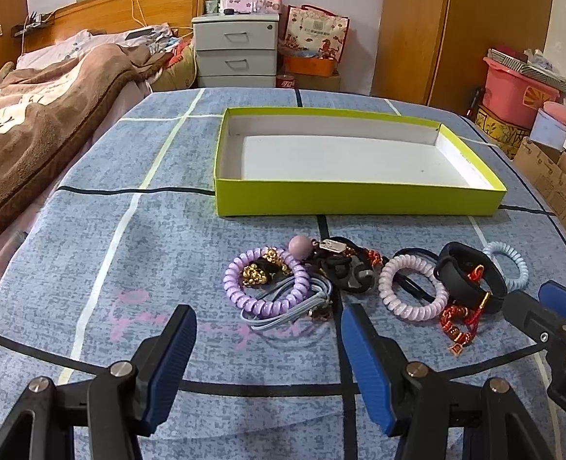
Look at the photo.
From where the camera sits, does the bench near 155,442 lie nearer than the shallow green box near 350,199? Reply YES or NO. YES
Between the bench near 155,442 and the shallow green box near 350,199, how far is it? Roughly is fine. 21 centimeters
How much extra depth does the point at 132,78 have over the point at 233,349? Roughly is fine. 57 centimeters
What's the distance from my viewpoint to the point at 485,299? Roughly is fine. 15 centimeters
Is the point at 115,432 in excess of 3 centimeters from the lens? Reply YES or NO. YES
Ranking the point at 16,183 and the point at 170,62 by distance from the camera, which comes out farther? the point at 170,62
